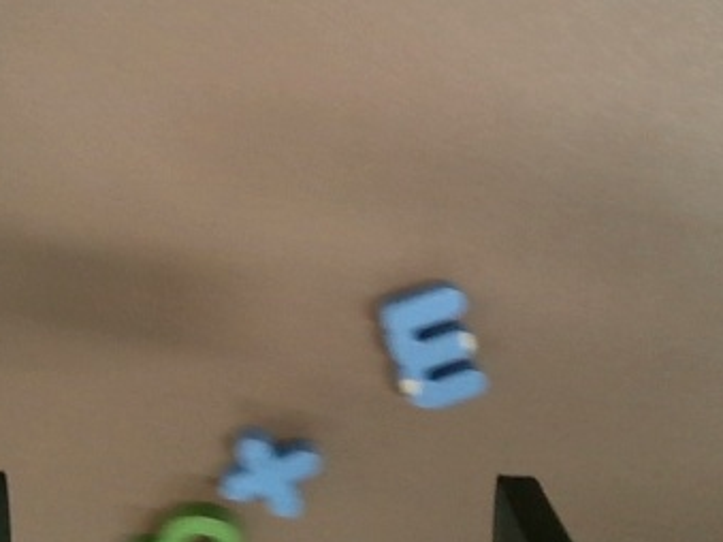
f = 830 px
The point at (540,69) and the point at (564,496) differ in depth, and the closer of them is the point at (540,69).
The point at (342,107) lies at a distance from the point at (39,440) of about 13.5 cm.
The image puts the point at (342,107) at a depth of 23.0 cm.
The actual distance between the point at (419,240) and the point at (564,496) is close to 10.5 cm.
